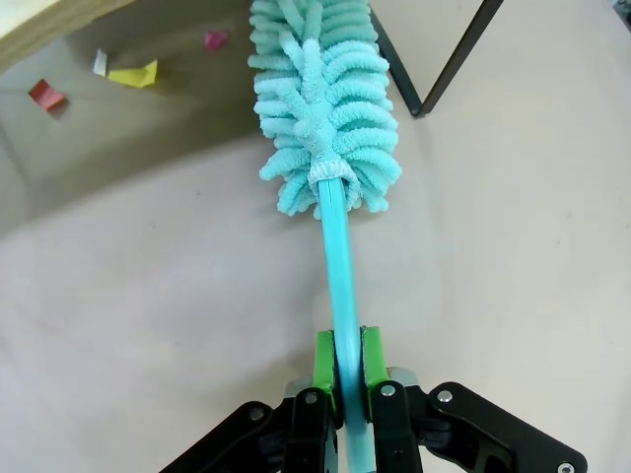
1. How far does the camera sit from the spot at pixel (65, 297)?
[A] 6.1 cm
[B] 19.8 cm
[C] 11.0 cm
[B] 19.8 cm
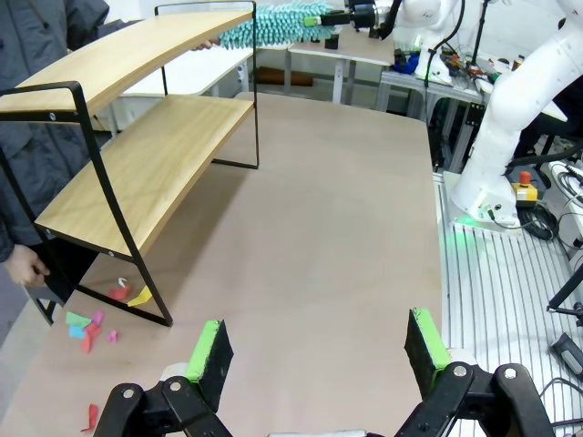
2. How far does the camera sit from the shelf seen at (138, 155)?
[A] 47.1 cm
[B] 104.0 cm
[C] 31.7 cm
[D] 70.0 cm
[A] 47.1 cm
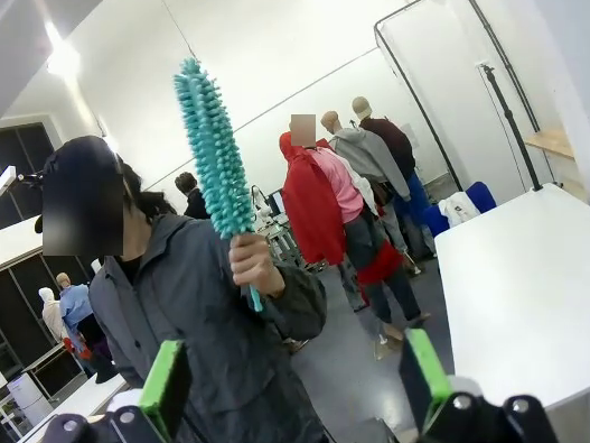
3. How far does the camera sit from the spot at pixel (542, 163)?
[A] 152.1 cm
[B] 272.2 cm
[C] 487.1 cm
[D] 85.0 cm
[B] 272.2 cm
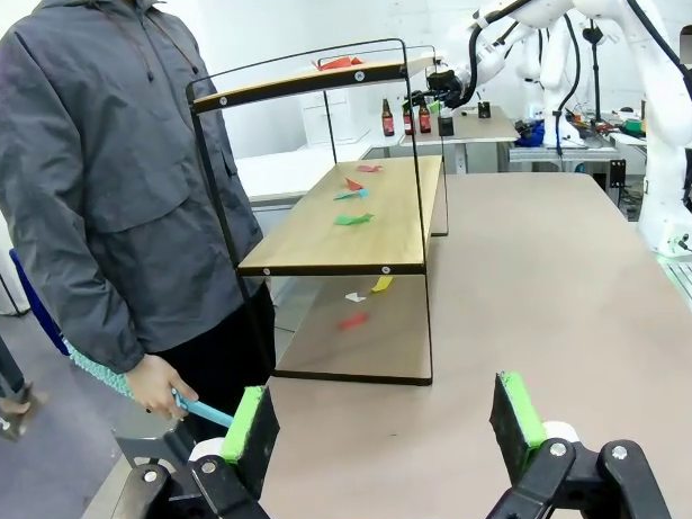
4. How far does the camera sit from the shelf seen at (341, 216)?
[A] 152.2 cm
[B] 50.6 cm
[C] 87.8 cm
[B] 50.6 cm
